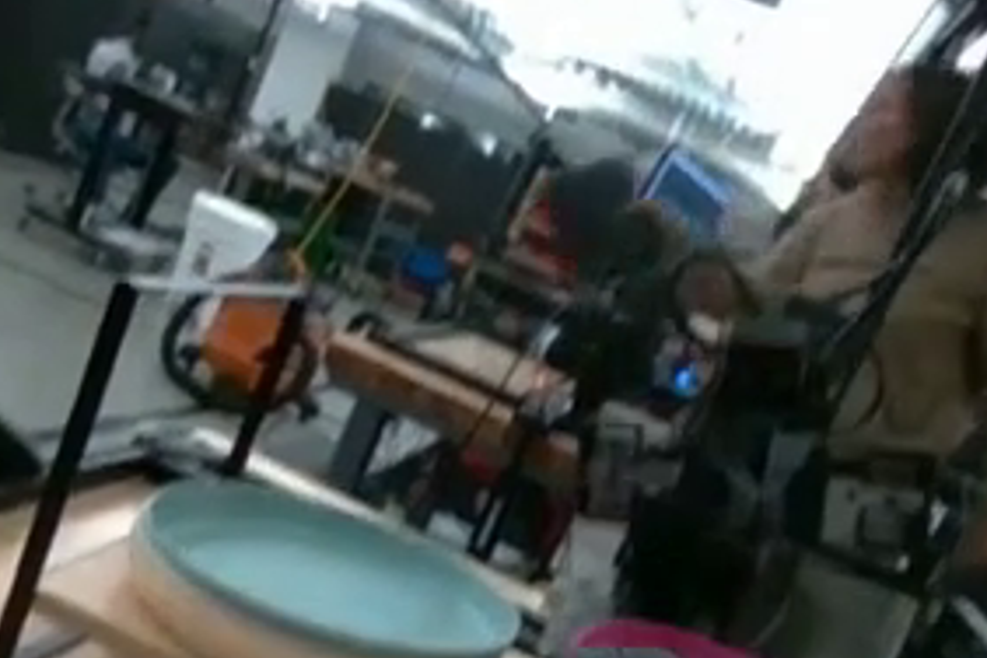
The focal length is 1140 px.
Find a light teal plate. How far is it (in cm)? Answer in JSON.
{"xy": [337, 579], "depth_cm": 58.7}
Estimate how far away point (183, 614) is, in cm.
47.3
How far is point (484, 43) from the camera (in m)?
4.67
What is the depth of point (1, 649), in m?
0.49
